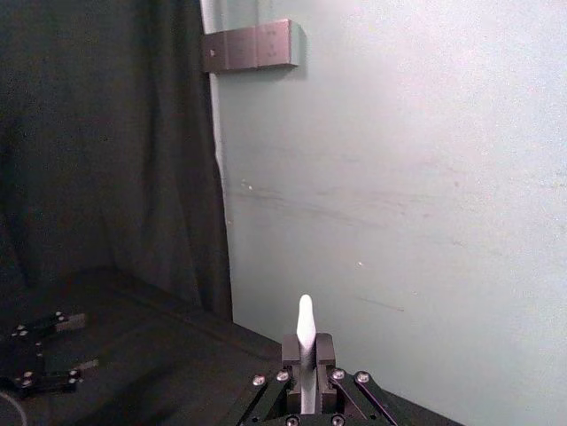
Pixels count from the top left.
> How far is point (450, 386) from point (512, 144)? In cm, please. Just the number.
53.7
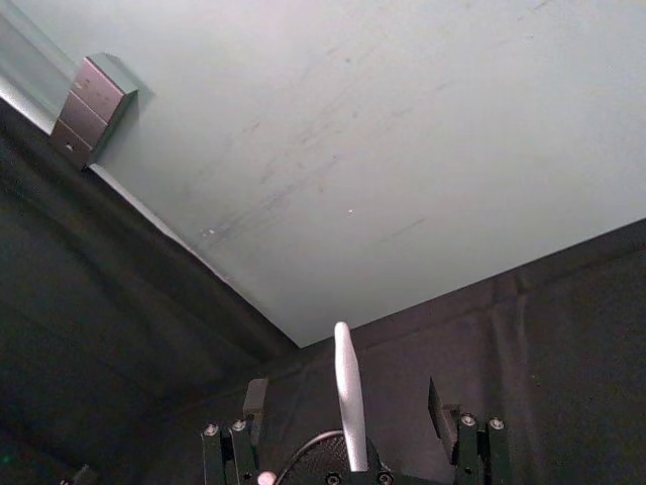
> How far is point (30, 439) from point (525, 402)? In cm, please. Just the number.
92.9
